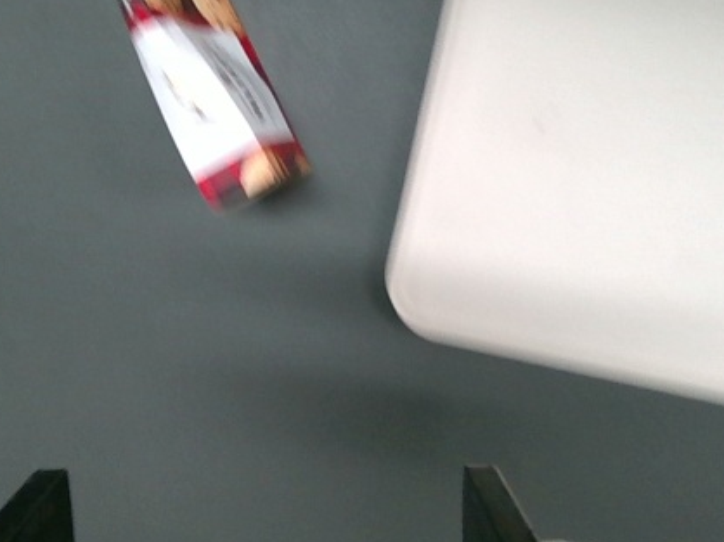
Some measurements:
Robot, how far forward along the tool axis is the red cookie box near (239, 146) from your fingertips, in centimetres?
19 cm
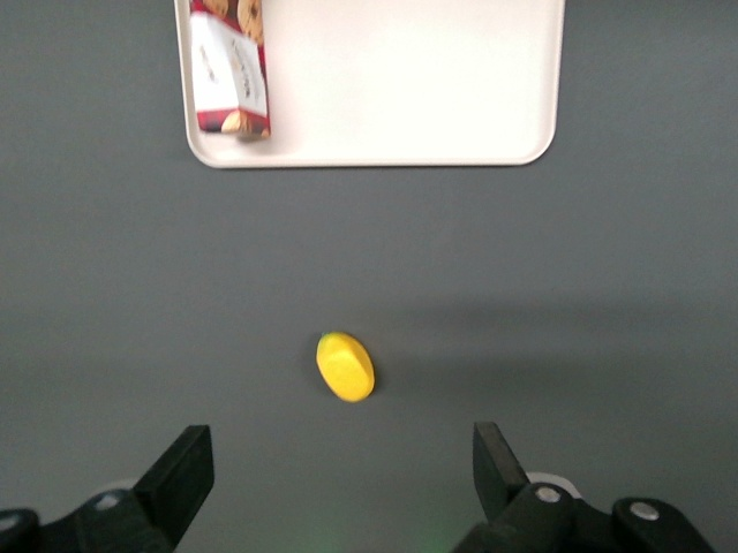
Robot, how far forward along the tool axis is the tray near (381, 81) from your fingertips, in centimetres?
32 cm
